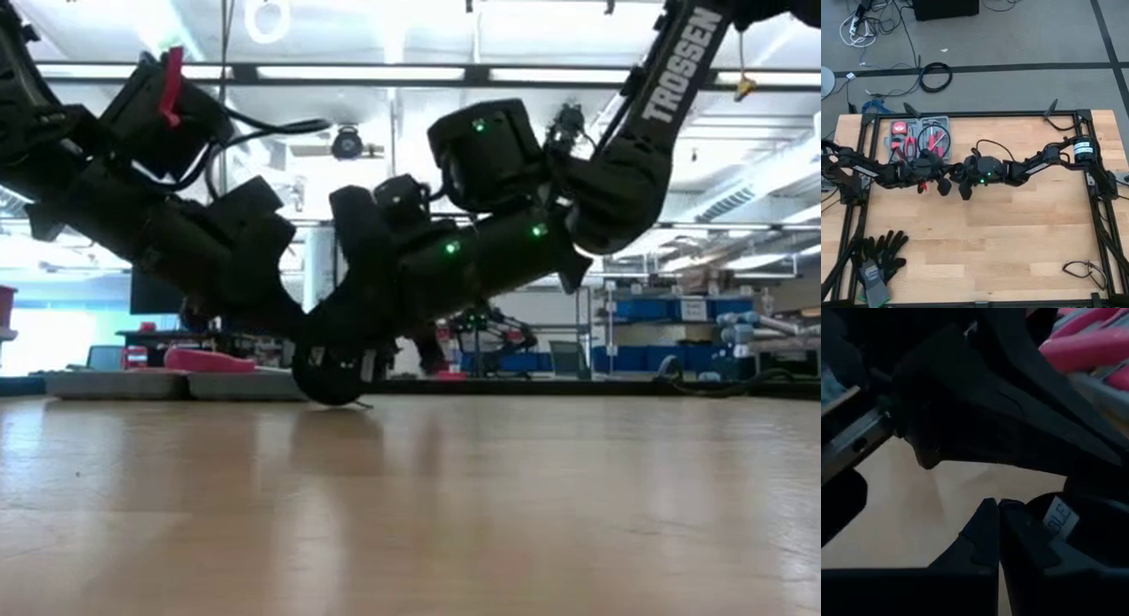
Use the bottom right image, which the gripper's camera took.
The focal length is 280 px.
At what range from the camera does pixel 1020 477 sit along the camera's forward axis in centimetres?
19.5

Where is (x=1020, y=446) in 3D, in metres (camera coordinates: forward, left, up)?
(0.106, -0.017, 0.006)

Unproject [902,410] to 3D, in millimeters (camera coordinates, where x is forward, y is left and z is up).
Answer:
(100, 26, 19)

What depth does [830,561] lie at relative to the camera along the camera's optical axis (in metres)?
0.226

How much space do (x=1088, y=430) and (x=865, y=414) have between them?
8.2 centimetres

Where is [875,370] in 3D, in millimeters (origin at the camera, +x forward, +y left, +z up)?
(102, 37, 34)

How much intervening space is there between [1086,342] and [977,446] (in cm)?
12.7

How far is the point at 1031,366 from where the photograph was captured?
10.6 centimetres

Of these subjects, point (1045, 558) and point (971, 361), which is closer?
point (1045, 558)

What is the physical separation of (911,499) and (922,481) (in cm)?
1.9

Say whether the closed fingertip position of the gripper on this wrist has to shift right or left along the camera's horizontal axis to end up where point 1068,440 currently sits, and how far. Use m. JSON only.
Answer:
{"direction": "right", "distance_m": 0.023}

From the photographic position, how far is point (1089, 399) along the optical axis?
0.203m

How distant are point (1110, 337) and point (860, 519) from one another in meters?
0.243

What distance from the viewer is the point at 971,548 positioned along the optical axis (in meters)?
0.065

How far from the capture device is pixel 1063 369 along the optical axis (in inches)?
8.02

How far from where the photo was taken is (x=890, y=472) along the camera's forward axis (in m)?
0.277

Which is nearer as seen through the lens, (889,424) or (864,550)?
(889,424)

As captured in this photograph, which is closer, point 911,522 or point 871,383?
point 871,383

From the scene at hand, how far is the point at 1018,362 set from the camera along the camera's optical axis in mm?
105

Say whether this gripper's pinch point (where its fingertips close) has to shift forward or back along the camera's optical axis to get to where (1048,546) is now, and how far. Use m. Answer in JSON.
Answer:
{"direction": "back", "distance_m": 0.042}

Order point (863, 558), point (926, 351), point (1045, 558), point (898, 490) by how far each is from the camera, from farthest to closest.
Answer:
point (898, 490) → point (863, 558) → point (926, 351) → point (1045, 558)

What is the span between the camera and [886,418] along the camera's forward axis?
0.348 feet

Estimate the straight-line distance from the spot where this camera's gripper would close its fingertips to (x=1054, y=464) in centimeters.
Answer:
2.8

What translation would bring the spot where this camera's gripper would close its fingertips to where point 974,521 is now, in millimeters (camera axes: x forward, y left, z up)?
(-26, 9, 1)

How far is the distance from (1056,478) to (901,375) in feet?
0.411

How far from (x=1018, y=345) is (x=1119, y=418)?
113 mm

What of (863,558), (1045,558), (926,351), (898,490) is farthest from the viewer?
(898,490)
